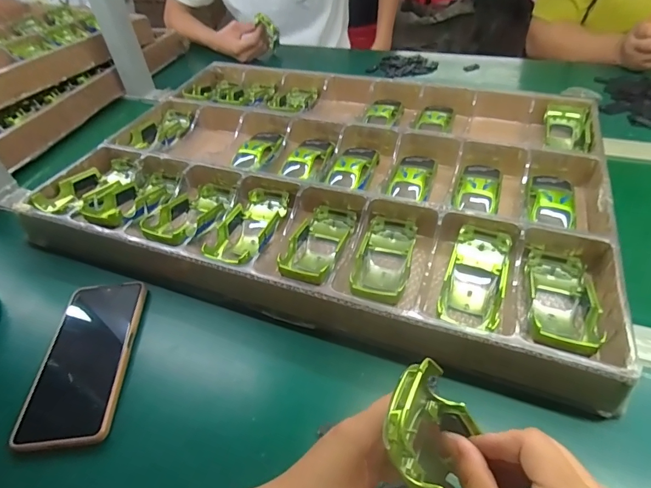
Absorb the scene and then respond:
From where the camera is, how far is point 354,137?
58.2 cm

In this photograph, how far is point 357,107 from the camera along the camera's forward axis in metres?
0.721

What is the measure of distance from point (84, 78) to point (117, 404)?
65.6cm

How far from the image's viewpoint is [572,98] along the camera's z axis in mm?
584

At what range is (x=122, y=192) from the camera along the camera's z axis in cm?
51.2

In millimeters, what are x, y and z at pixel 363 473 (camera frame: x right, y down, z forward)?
(21, 130, 225)

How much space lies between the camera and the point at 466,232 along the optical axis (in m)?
0.430

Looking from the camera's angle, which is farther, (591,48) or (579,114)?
(591,48)

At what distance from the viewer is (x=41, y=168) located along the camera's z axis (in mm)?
637

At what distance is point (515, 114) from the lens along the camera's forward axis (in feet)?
1.959

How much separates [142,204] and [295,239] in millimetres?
203

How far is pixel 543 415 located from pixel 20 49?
1024 mm

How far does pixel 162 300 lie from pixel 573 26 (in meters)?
0.977

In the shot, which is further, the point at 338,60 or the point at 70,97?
the point at 338,60

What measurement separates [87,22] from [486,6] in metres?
1.874

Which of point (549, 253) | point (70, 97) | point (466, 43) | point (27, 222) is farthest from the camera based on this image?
point (466, 43)

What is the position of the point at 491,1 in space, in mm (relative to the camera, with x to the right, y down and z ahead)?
(811, -1185, 1963)

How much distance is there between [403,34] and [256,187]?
1517mm

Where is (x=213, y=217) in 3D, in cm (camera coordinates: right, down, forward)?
(-13.4, -3.2, 47.2)

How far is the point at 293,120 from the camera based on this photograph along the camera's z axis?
23.10 inches

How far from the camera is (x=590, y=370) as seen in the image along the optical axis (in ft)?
0.981

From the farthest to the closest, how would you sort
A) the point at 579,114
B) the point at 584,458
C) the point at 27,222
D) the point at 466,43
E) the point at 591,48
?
the point at 466,43 > the point at 591,48 > the point at 579,114 > the point at 27,222 > the point at 584,458

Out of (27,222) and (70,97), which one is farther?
(70,97)
